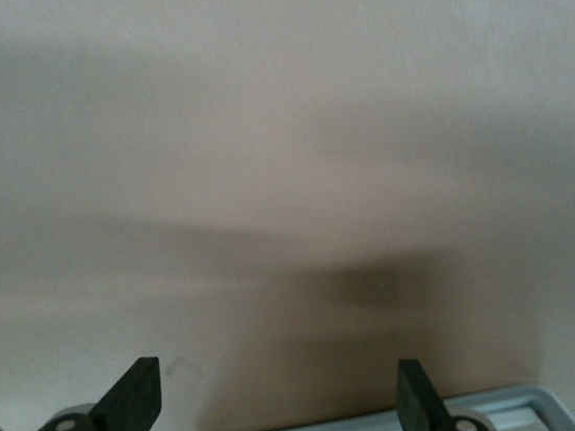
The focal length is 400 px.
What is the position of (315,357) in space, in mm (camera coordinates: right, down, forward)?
(20, 102, 283)

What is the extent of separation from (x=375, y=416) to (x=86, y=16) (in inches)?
12.47

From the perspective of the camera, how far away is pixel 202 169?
0.228 m

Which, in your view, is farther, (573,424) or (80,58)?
(573,424)

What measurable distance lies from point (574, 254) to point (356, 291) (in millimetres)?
145

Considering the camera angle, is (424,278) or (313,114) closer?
(313,114)

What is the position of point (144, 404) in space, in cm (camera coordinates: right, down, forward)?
(-4.8, 6.4, 13.5)

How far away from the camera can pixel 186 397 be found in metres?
0.296

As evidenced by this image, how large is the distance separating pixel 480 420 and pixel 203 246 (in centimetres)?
17.9

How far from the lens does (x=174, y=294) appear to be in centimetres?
26.0

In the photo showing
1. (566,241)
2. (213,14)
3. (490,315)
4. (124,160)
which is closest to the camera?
(213,14)

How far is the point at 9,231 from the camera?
0.793 feet

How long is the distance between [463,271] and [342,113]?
0.131 meters

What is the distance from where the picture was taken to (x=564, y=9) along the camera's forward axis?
0.197m

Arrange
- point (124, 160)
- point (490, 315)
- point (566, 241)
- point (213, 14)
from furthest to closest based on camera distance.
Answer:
point (490, 315) → point (566, 241) → point (124, 160) → point (213, 14)

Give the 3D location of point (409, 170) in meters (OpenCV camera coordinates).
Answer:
(0.070, -0.026, 0.229)

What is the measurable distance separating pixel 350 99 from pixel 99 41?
0.128 m

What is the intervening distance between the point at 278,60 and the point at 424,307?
0.597 ft

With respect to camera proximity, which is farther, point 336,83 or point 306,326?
point 306,326

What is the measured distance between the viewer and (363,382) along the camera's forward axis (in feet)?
0.962

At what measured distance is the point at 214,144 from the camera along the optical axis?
0.730 feet

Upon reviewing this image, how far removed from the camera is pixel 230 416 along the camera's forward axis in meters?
0.305

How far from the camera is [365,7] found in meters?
0.197
